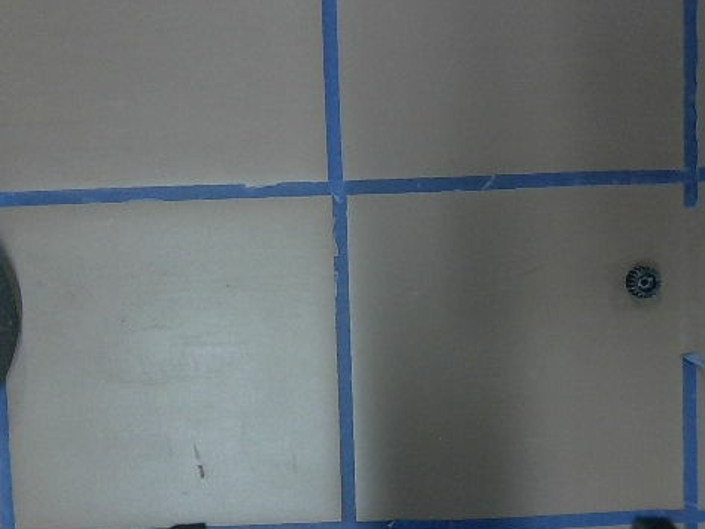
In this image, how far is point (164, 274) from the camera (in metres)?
0.481

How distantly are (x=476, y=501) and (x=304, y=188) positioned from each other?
251 mm

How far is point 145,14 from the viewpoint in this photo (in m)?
0.475

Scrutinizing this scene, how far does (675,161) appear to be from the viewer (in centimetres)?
47.4

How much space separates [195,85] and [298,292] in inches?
6.20

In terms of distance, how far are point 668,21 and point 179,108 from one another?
337 mm

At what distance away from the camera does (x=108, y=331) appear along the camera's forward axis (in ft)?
1.583

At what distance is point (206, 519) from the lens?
486 millimetres

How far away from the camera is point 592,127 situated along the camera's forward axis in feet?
1.556

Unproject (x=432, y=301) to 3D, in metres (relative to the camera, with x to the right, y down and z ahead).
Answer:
(0.056, 0.026, 0.479)

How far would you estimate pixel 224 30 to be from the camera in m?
0.475

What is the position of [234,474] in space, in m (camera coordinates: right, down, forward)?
(-0.083, 0.149, 0.485)

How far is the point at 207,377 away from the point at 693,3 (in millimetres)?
420

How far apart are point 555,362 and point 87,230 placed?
337mm

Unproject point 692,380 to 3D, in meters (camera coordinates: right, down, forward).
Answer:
(0.238, 0.082, 0.479)

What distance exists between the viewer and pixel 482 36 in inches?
18.62

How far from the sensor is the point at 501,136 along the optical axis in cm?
47.5

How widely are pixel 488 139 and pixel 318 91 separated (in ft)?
0.395
